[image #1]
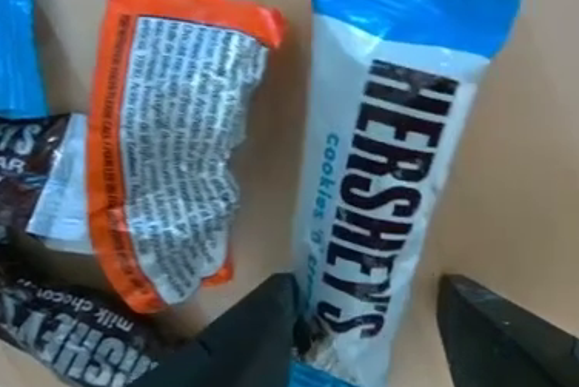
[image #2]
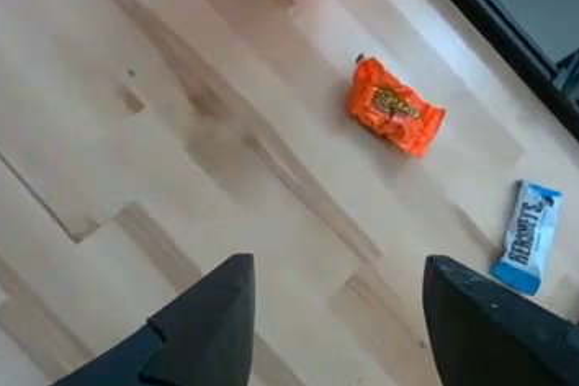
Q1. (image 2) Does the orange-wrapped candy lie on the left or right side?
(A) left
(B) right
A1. B

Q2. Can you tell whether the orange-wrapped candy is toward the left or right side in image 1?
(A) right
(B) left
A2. B

